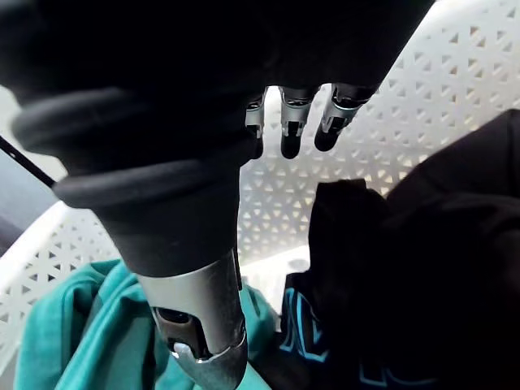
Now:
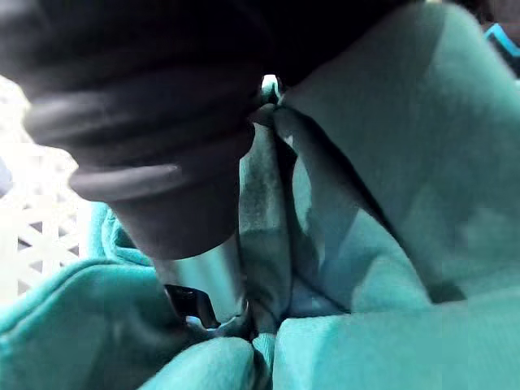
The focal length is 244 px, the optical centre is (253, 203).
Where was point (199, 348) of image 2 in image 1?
out of view
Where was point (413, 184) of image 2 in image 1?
out of view
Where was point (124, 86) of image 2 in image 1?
on the gripper
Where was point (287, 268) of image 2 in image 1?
out of view
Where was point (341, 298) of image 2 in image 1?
out of view
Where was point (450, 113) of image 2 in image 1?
out of view
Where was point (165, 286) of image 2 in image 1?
on the gripper
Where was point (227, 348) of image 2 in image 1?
out of view
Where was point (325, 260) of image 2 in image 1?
out of view
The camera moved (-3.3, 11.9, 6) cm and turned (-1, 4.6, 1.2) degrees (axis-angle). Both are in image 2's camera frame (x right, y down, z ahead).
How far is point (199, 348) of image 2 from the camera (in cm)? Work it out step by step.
Match in image 1: out of view, so can't triangulate
Estimated depth ≈ 6.2 cm
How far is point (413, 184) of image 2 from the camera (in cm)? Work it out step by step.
Match in image 1: out of view, so can't triangulate
Estimated depth ≈ 6.4 cm
